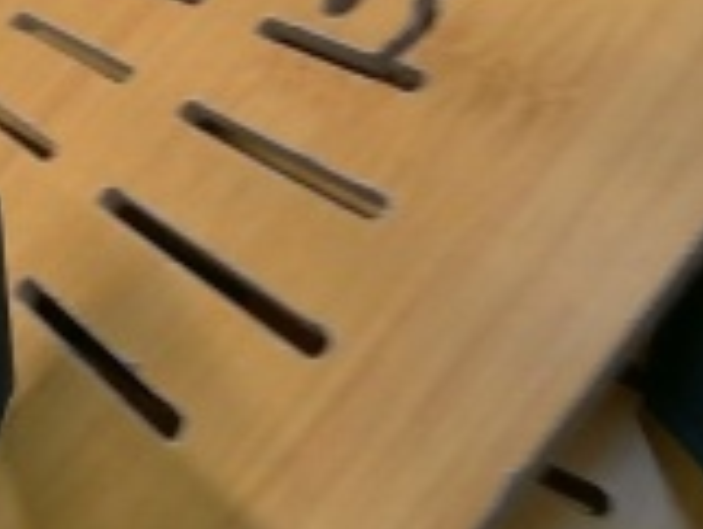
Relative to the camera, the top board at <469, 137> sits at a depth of 9.4 centimetres.
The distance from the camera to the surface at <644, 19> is 10.4 centimetres.
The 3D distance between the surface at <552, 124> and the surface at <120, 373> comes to 5.2 centimetres.
